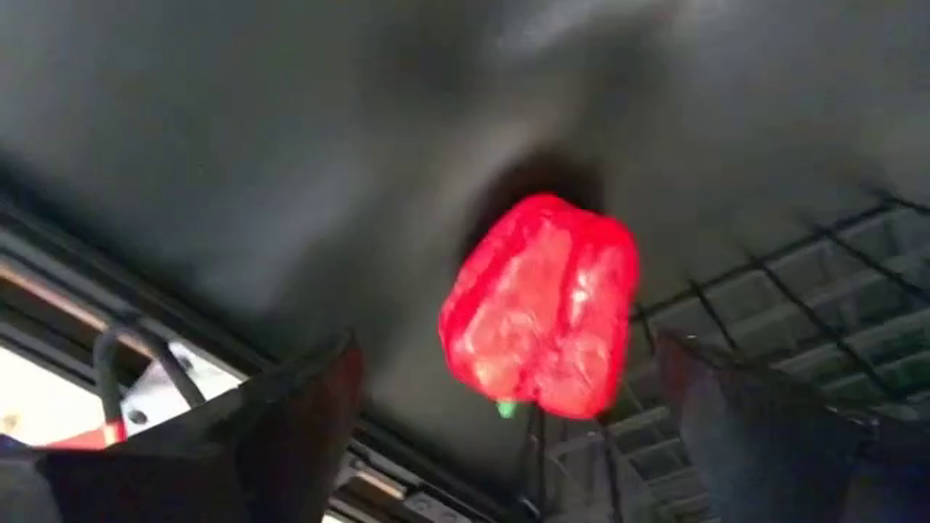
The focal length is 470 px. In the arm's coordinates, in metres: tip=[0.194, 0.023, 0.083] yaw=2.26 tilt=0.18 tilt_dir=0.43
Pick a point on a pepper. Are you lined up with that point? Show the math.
Pepper: pixel (534, 314)
Where the gripper would land: (507, 238)
Gap right in the picture ≈ 0.008 m
Gap up in the picture ≈ -0.021 m
Picture right, in the arm's axes = (cos(yaw), sin(yaw)) = (cos(2.26), sin(2.26)) = (-0.636, 0.772)
Picture up, in the arm's axes = (-sin(yaw), cos(yaw)) = (-0.772, -0.636)
Move = gap right · picture right + gap up · picture up = 0.008 · (-0.636, 0.772) + (-0.021) · (-0.772, -0.636) = (0.011, 0.020) m
New position = tip + move = (0.194, 0.023) + (0.011, 0.020) = (0.205, 0.043) m
Length of the move = √(0.011² + 0.020²) = 0.023 m
Lined up (within 0.02 m)? 0.023 ≥ 0.02, so no
